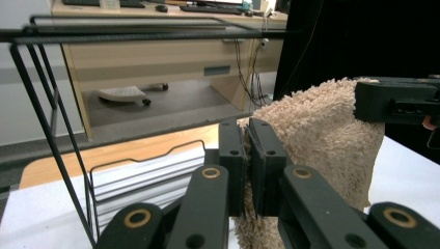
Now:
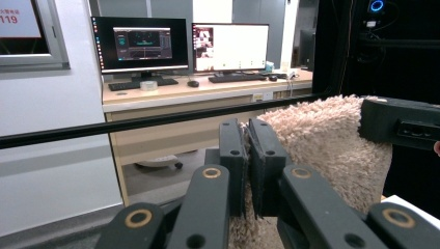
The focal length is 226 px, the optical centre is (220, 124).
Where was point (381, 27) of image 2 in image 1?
out of view
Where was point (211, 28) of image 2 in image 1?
out of view
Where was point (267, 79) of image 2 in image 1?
[242, 14]
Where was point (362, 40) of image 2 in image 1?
out of view
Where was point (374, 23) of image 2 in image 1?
out of view
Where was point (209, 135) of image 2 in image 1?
[177, 68]
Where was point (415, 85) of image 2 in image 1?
[385, 27]
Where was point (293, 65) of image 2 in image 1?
[272, 8]
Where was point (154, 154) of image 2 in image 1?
[117, 82]
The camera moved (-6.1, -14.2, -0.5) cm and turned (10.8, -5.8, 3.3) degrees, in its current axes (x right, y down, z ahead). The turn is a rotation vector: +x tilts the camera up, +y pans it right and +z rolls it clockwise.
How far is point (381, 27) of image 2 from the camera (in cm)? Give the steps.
In image 1: out of view, so can't triangulate
Depth ≈ 126.8 cm
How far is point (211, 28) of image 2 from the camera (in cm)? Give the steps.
In image 1: out of view, so can't triangulate
Depth ≈ 162.7 cm
